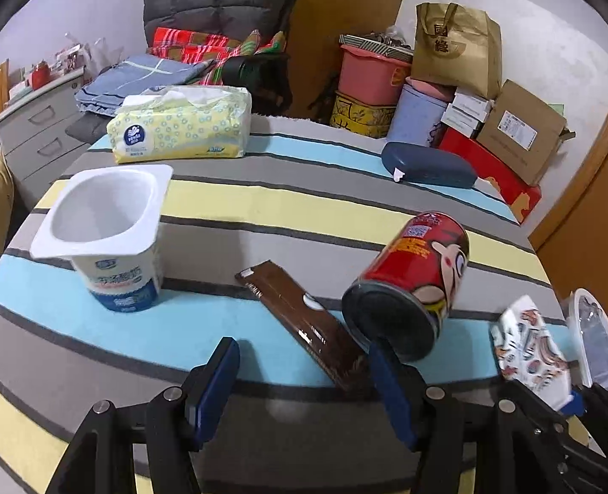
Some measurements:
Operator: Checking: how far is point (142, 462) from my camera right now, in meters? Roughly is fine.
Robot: Roughly 0.07 m.
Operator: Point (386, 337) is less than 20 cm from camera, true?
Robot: Yes.
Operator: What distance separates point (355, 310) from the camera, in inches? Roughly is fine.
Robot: 5 in, roughly.
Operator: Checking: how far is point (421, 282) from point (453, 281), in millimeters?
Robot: roughly 26 mm
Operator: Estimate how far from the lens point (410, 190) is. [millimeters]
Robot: Depth: 250 mm.
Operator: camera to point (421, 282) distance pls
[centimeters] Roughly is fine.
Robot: It's 10 cm away.
